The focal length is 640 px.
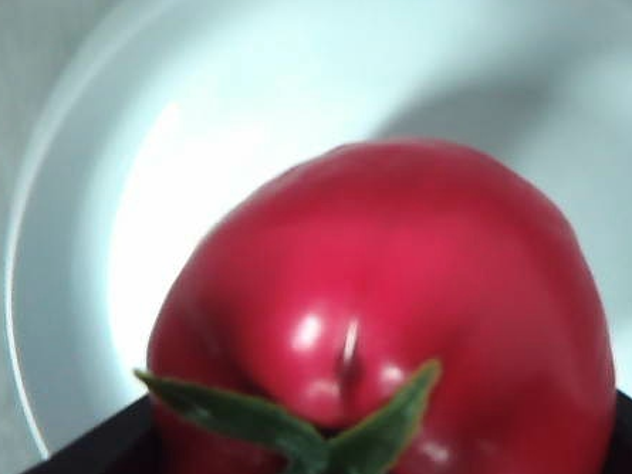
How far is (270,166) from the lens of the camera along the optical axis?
15.4cm

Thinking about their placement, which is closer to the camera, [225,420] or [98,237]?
[225,420]

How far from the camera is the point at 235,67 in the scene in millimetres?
146

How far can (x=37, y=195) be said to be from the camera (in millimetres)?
155

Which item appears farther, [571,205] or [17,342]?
[17,342]

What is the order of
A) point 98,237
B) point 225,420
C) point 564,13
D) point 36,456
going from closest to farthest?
point 225,420 < point 564,13 < point 98,237 < point 36,456

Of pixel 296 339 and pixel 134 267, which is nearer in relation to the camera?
pixel 296 339

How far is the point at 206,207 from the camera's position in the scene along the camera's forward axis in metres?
0.16

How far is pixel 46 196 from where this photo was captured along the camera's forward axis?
156mm

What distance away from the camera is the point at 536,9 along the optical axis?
0.418 ft

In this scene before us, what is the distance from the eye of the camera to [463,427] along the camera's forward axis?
7.2 centimetres

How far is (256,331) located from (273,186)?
0.02 metres

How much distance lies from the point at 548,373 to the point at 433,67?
0.08m

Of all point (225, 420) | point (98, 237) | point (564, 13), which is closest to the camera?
point (225, 420)

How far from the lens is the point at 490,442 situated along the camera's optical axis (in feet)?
0.24

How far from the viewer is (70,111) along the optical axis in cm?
14.6

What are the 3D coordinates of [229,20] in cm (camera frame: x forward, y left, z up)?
(14.0, 1.8, 4.6)

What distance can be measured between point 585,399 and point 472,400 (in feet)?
0.06

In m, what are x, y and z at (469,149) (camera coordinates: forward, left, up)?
(0.091, -0.022, 0.013)

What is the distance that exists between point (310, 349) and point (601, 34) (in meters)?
0.10

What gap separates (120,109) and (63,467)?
0.281 feet

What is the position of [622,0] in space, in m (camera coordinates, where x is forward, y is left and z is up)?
(0.120, -0.059, 0.046)

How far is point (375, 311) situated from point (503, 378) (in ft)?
0.06
